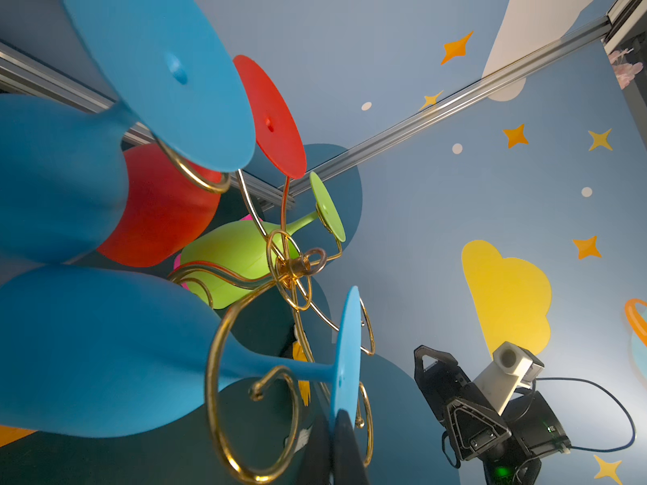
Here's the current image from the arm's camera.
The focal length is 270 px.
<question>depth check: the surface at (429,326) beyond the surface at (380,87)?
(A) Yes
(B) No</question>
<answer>A</answer>
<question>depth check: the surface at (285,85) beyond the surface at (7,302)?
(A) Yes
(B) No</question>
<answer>A</answer>
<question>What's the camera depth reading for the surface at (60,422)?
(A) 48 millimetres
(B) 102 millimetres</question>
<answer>B</answer>
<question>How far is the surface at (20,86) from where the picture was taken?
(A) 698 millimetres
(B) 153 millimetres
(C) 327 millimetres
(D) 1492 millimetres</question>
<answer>C</answer>
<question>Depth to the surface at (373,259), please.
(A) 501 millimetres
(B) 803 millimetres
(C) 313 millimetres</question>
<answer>B</answer>
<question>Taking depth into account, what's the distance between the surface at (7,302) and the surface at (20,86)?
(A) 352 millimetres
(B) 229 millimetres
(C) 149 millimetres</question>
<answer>A</answer>
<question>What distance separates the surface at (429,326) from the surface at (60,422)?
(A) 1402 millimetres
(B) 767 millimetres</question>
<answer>B</answer>
